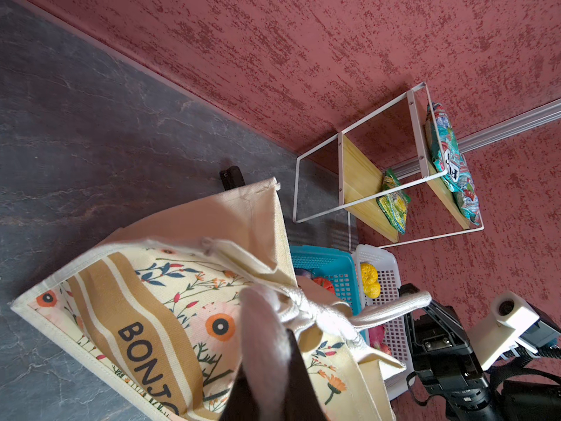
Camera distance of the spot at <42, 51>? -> 33.9 centimeters
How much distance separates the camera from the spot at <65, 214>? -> 31.5 centimeters
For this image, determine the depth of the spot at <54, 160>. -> 32.1 centimeters
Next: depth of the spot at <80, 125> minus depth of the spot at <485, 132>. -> -36.5 centimeters
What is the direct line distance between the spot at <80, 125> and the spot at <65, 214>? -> 13.3 centimeters
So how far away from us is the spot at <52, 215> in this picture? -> 30.5 centimeters
